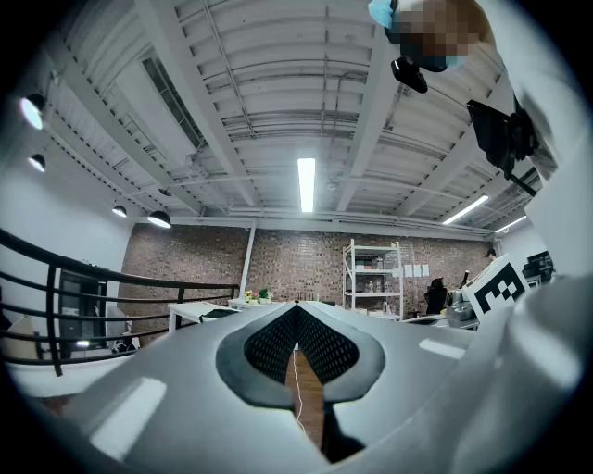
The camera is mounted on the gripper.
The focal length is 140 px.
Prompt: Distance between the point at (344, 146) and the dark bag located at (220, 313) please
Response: 251 centimeters

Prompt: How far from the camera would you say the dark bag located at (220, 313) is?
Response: 110 centimeters

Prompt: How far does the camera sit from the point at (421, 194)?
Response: 216 centimeters

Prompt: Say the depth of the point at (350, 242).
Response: 311 centimeters

